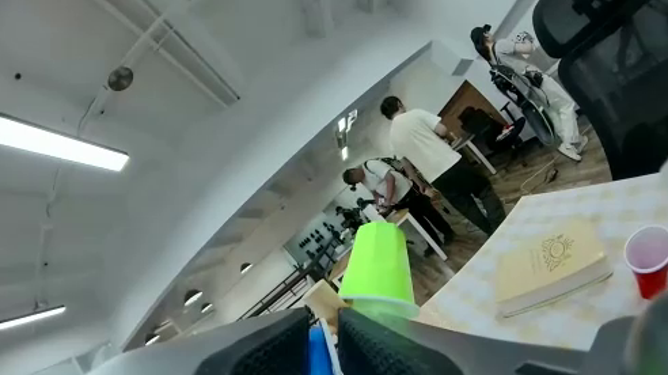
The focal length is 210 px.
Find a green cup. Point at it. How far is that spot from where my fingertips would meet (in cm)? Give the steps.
Where the fingertips would meet: at (335, 304), depth ≈ 11.0 cm
Green cup: at (378, 280), depth ≈ 15.1 cm
Forward = object depth − fingertip depth = 15.1 − 11.0 = 4.1 cm
Right of the fingertips ≈ 3.6 cm
Down from the fingertips ≈ 0.1 cm
Total distance = √(forward² + right² + down²) = √(4.1² + 3.6² + 0.1²) = 5.5 cm
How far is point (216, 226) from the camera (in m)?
2.792
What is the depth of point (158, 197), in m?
2.843
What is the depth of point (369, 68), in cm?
260.1
